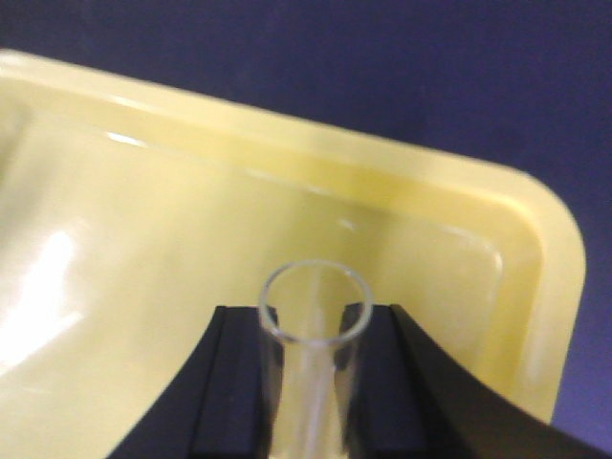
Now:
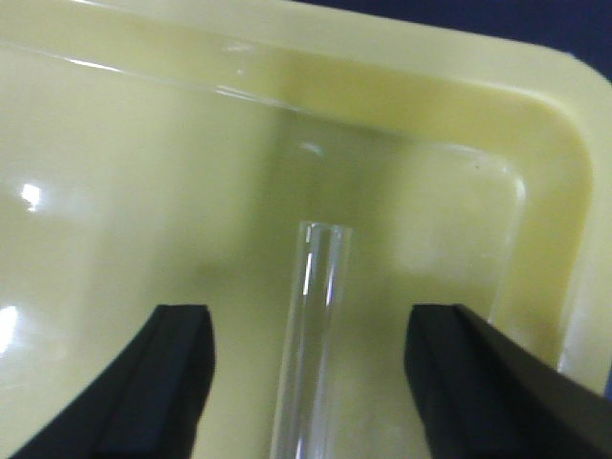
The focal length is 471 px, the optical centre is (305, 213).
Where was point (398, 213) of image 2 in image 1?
[408, 275]
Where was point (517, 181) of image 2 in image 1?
[496, 256]
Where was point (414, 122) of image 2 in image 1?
[421, 209]
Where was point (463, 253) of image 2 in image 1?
[456, 307]
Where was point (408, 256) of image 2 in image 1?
[415, 307]
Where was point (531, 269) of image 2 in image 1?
[504, 319]
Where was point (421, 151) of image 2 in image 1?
[426, 230]
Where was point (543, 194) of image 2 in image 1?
[512, 266]
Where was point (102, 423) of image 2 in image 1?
on the gripper
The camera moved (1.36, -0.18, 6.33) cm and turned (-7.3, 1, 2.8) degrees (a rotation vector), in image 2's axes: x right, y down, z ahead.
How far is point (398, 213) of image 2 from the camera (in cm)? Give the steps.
In image 1: (408, 275)
Lens distortion: small
Corrected for the turn = (408, 275) rotated by (7.3, -1, -2.8) degrees = (400, 210)
Shift in y = 210 - 213 = -3 px, too small to triangulate
Depth by eye ≈ 17.3 cm
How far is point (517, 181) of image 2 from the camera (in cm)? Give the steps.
In image 1: (496, 256)
Lens distortion: small
Corrected for the turn = (496, 256) rotated by (7.3, -1, -2.8) degrees = (486, 187)
Shift in x = 486 - 517 = -31 px
Pixels from centre = 486 - 305 = 181 px
Depth = (focal length × move right - pixels from centre × move ahead) / shift = (471 × 1.36 - 181 × 6.33) / (-31) = (640.56 - 1145.73) / (-31) = -505.17 / (-31) = 16.3 cm
